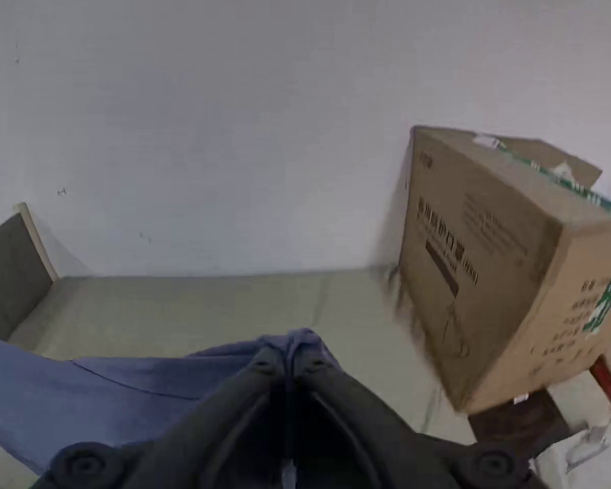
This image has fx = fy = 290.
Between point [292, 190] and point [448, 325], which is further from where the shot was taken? point [292, 190]
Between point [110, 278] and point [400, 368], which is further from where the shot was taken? point [110, 278]
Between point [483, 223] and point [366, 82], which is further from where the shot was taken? point [366, 82]
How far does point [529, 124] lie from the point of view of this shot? about 780 millimetres
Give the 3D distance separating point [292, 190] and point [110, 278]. about 837 millimetres
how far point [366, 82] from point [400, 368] about 778 millimetres
